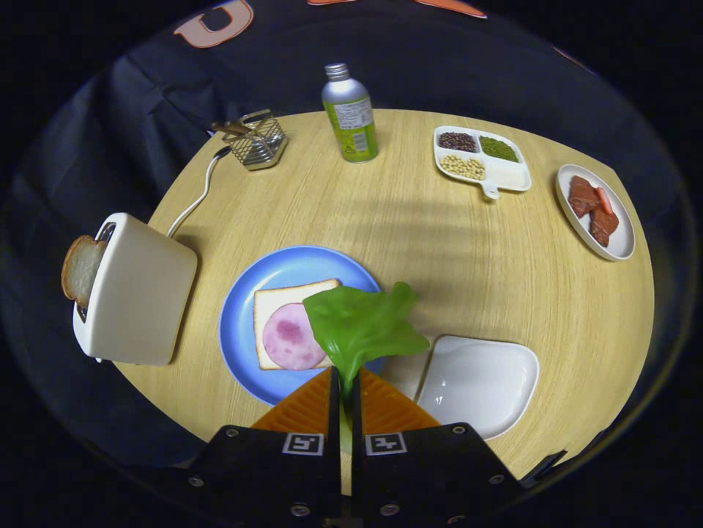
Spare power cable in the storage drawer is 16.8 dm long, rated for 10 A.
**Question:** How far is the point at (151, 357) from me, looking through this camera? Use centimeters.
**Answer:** In this image, the depth of the point at (151, 357) is roughly 23.3 centimeters.

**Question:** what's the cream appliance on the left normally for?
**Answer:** toasting bread

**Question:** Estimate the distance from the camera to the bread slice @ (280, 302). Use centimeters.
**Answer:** The distance from the camera to the bread slice @ (280, 302) is 25.4 centimeters.

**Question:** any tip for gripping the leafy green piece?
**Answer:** pinch gently, it's soft and floppy

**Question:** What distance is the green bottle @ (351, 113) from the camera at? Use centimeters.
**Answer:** The camera depth at the green bottle @ (351, 113) is 25.9 centimeters.

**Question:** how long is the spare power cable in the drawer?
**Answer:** 16.8 dm

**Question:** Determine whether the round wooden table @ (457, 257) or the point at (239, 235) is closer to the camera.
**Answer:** In this photo, of the round wooden table @ (457, 257) and the point at (239, 235), the one closer to the camera is the round wooden table @ (457, 257).

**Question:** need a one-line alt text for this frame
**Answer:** A gripper holds a green leaf above an open sandwich on a blue plate, with a toaster, a bottle and small dishes around the table.

